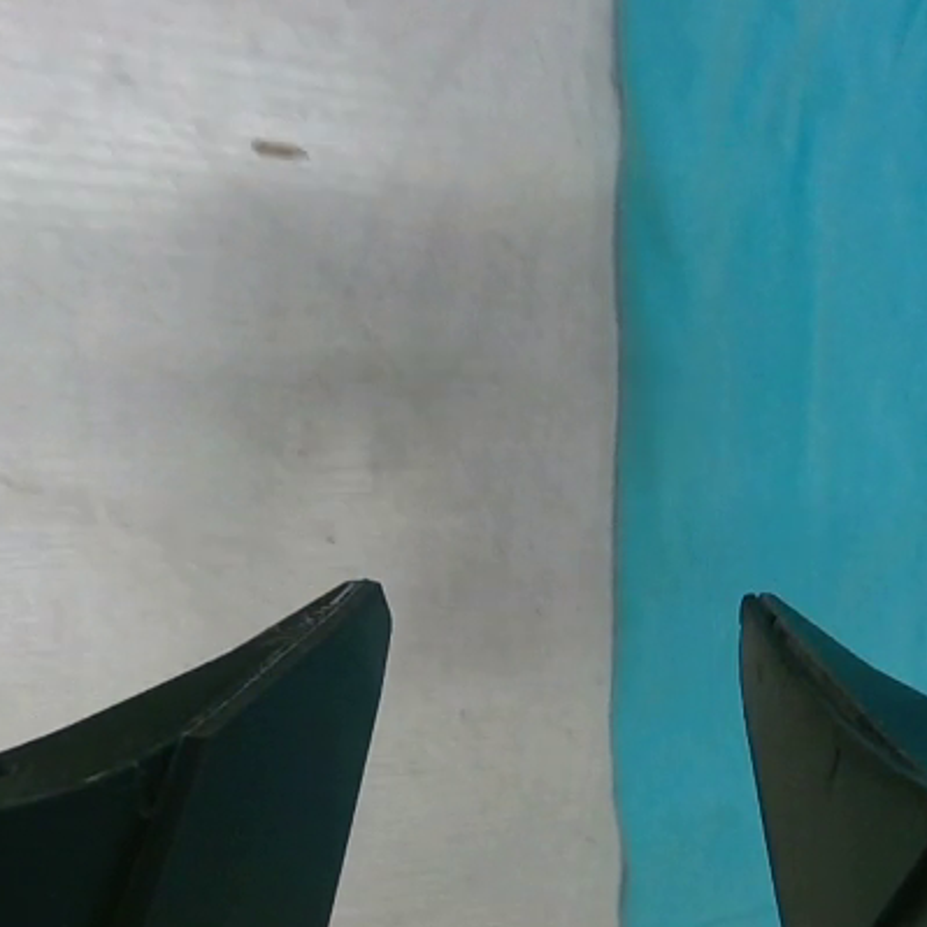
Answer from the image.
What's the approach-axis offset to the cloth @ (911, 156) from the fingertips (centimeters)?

17.6 centimeters

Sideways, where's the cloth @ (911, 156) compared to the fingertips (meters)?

0.100 meters to the right

